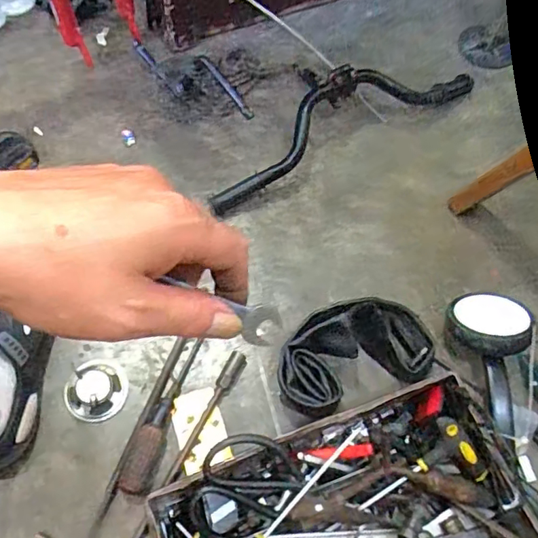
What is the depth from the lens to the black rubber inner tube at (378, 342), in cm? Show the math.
Opposite edges: (278, 383), (427, 328)
Physical size across the view ≈ 20.2 cm
Size in the image = sqrt((427 - 278)^2 + (383 - 328)^2) = 159 px
Focal length ≈ 540 px
Distance = focal length * physical size / size in the image = 540 * 20.2 / 159 = 68.6 cm
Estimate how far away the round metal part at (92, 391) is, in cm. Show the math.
Opposite edges: (63, 391), (128, 391)
Physical size across the view ≈ 8.0 cm
Size in the image = 128 - 63 = 65 px
Distance = focal length * physical size / size in the image = 540 * 8.0 / 65 = 66.5 cm
